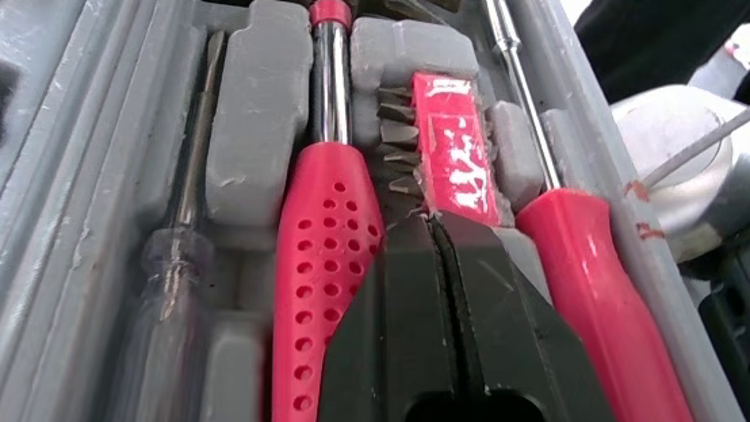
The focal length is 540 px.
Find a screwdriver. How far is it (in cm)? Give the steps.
Location: (566, 222)
Opposite edges: (543, 266), (609, 234)
Apparent span = √((609 - 543)² + (266 - 234)²) = 73 px
Actual span ≈ 1.6 cm
Depth = focal length · actual span / apparent span = 540 · 1.6 / 73 = 11.8 cm
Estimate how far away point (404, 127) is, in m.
0.12
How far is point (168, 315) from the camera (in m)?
0.09
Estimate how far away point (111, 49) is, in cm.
10.6
